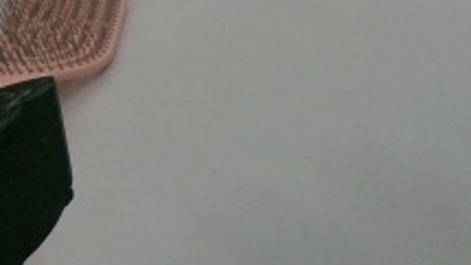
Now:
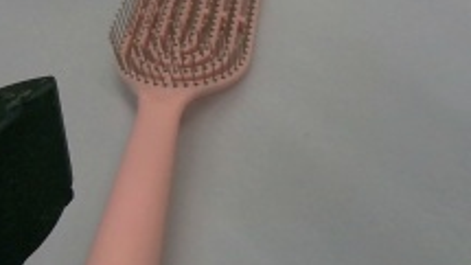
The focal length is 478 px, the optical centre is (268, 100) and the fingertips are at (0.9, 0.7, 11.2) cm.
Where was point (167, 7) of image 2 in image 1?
[31, 23]
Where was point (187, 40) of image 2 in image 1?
[48, 43]
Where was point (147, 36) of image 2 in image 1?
[12, 45]
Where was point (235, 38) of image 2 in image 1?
[96, 38]
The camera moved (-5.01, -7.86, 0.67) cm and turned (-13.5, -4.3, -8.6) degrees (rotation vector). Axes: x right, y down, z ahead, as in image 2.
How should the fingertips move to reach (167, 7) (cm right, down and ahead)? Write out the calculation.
Match in image 1: (31, 23)
Lens distortion: small
Without the rotation = (31, 23) rotated by (13.5, 4.3, 8.6) degrees = (81, -129)
Parallax in y = -129 - 7 = -136 px
Pixels from centre = -129 - 100 = -229 px
Depth = (focal length * move down - pixels from centre * move ahead) / parallax = (478 * (-7.86) - (-229) * 0.67) / (-136) = (-3757.08 - (-153.43)) / (-136) = -3603.65 / (-136) = 26.5 cm
Right of the camera = (x - centre x) * depth / focal length = (167 - 268) * 26.5 / 478 = -5.6 cm
Down from the camera = (y - centre y) * depth / focal length = (7 - 100) * 26.5 / 478 = -5.2 cm
From the fingertips = (right, down, depth) - fingertips = (-5.6, -5.2, 26.5) - (0.9, 0.7, 11.2) = (-6.5, -5.9, 15.3) cm
Is that point where the fingertips would close? no
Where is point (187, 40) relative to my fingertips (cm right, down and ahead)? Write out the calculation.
Match in image 1: (48, 43)
Lens distortion: small
Without the rotation = (48, 43) rotated by (13.5, 4.3, 8.6) degrees = (97, -104)
Parallax in y = -104 - 40 = -144 px
Pixels from centre = -104 - 100 = -204 px
Depth = (focal length * move down - pixels from centre * move ahead) / parallax = (478 * (-7.86) - (-204) * 0.67) / (-144) = (-3757.08 - (-136.68)) / (-144) = -3620.4 / (-144) = 25.1 cm
Right of the camera = (x - centre x) * depth / focal length = (187 - 268) * 25.1 / 478 = -4.3 cm
Down from the camera = (y - centre y) * depth / focal length = (40 - 100) * 25.1 / 478 = -3.2 cm
From the fingertips = (right, down, depth) - fingertips = (-4.3, -3.2, 25.1) - (0.9, 0.7, 11.2) = (-5.2, -3.9, 13.9) cm
Is that point where the fingertips would close? no
